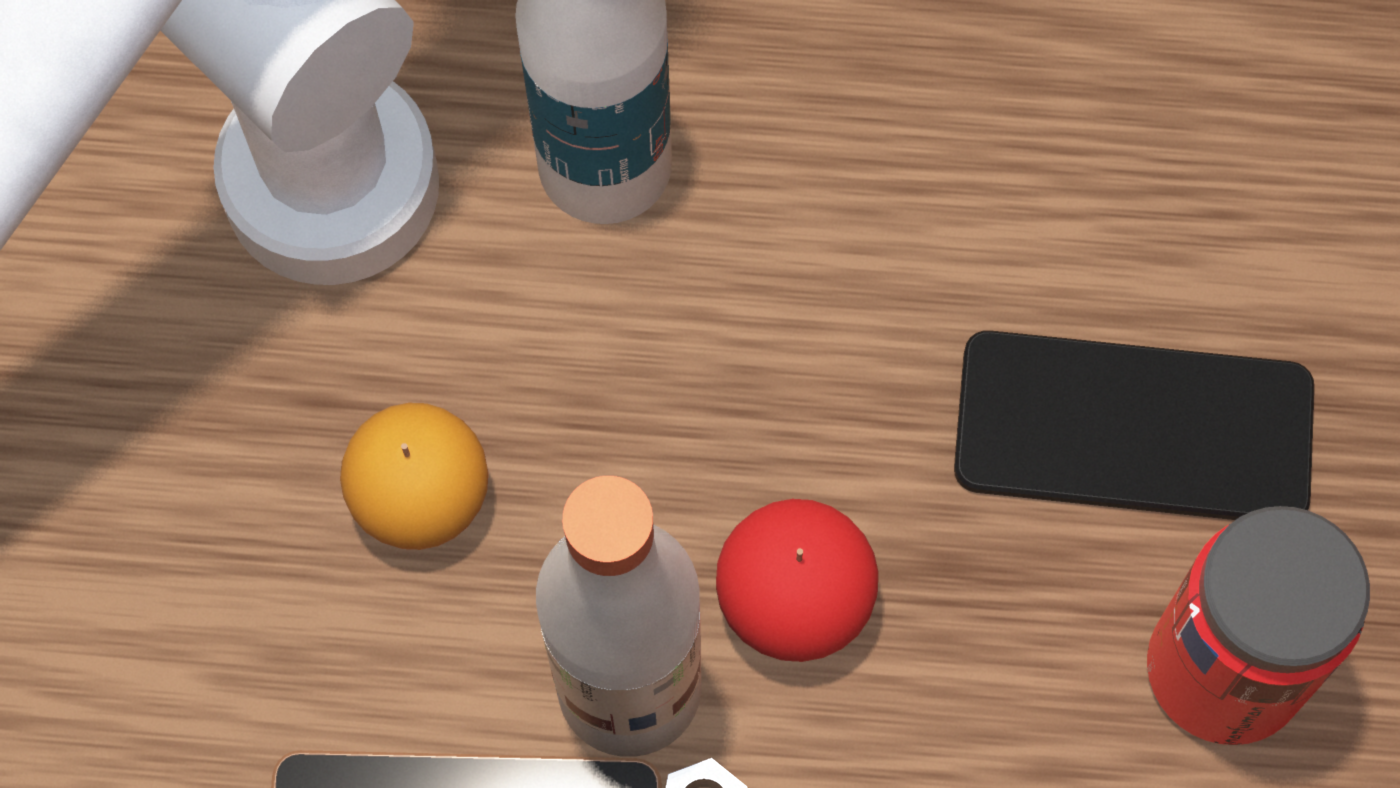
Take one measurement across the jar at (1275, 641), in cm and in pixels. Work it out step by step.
True size ≈ 6.4 cm
Edge pixels: (1192, 566), (1322, 683)
Size in pixels = √((1322 − 1192)² + (683 − 566)²) = 175 px
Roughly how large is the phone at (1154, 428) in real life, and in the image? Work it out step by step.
True size ≈ 15.0 cm
Edge pixels: (959, 409), (1312, 445)
Size in pixels = √((1312 − 959)² + (445 − 409)²) = 355 px
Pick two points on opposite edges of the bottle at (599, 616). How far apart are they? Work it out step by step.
True size ≈ 5.8 cm
Edge pixels: (539, 618), (699, 614)
Size in pixels = √((699 − 539)² + (618 − 614)²) = 160 px
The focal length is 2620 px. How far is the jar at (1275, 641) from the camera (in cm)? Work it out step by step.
Distance = focal length × true size ÷ size in pixels = 2620 × 6.4 ÷ 175 = 95.8 cm
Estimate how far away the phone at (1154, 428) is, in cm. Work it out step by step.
Distance = focal length × true size ÷ size in pixels = 2620 × 15.0 ÷ 355 = 110.7 cm
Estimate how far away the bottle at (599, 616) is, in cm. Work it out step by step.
Distance = focal length × true size ÷ size in pixels = 2620 × 5.8 ÷ 160 = 95.0 cm
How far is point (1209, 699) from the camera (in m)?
1.024
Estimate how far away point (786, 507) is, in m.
1.061
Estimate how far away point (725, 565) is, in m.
1.059
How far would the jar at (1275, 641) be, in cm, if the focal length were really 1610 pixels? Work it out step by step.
Distance = focal length × true size ÷ size in pixels = 1610 × 6.4 ÷ 175 = 58.9 cm
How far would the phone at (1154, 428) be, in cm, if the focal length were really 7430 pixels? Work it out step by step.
Distance = focal length × true size ÷ size in pixels = 7430 × 15.0 ÷ 355 = 313.9 cm
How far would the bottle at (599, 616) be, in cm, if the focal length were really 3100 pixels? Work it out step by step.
Distance = focal length × true size ÷ size in pixels = 3100 × 5.8 ÷ 160 = 112.4 cm
